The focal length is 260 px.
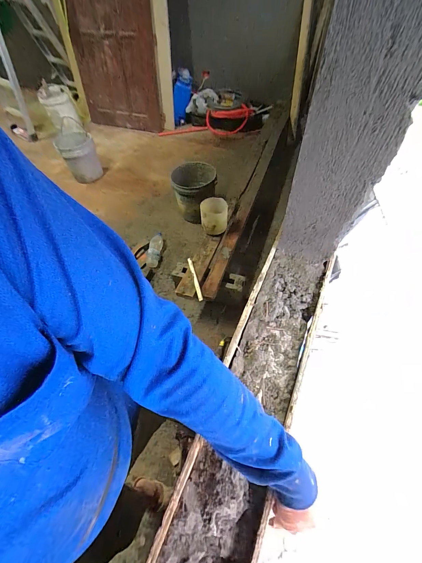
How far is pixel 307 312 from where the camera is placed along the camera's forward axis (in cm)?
52.1

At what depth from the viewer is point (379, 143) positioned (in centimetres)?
36.0

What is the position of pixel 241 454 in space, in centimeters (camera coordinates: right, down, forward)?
(3.6, 20.1, 29.8)

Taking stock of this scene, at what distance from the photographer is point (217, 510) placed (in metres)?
0.354

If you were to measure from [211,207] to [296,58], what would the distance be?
49.65 inches

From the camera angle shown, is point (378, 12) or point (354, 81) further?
point (354, 81)

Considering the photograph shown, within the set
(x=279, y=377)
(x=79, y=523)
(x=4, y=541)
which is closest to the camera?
(x=4, y=541)

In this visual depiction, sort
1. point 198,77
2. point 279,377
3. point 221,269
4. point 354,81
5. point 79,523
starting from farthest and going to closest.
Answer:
point 198,77 → point 221,269 → point 279,377 → point 354,81 → point 79,523

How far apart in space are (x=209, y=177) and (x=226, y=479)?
1.635m

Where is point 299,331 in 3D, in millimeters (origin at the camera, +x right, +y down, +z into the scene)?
(172, 96, 497)

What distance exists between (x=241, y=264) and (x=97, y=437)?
1429mm

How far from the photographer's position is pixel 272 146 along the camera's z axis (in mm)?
2195

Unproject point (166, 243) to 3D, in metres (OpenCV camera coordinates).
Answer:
(-0.318, -0.267, 1.815)

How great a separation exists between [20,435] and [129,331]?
0.102 m

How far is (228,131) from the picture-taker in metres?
2.481

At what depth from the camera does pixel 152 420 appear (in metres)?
0.652

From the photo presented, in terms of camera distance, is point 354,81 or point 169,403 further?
point 354,81

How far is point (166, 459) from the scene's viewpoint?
109.9 cm

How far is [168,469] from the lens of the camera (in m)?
1.077

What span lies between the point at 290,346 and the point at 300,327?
1.82 inches

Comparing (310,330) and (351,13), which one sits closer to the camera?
(351,13)

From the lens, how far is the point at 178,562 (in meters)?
0.328

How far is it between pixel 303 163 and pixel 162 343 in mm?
369
